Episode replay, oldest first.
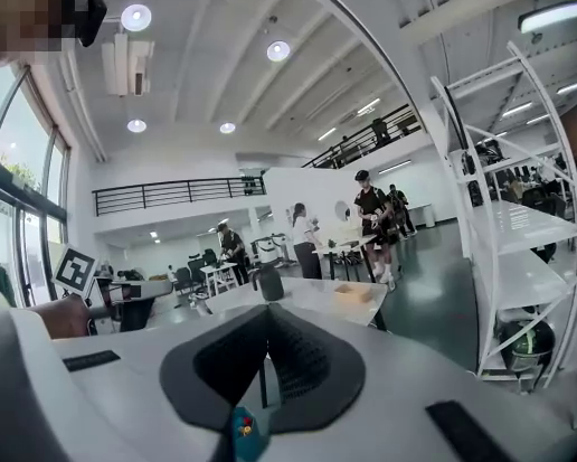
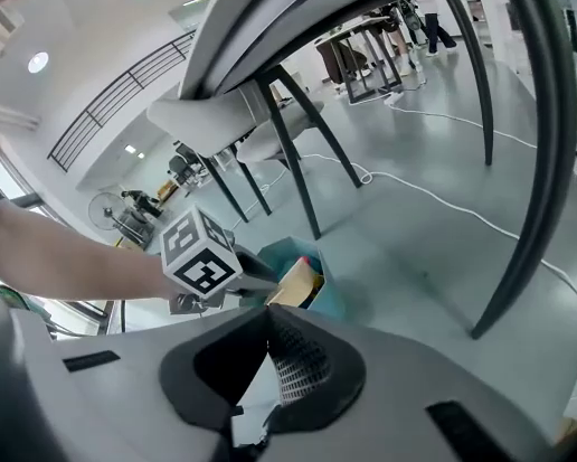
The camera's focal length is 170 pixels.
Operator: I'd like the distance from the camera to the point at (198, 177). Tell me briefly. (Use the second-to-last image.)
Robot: The point at (198, 177) sits about 5.23 m away.
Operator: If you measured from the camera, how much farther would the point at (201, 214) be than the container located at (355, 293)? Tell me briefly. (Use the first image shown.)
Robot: The point at (201, 214) is 4.34 m farther back.
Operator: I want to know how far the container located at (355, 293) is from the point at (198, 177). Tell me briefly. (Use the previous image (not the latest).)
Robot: Around 6.06 m.
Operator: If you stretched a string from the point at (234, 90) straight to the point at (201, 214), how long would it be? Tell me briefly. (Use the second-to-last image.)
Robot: Somewhere around 4.50 m.
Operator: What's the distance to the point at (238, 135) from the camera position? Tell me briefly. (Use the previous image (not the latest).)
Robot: That's 6.41 m.
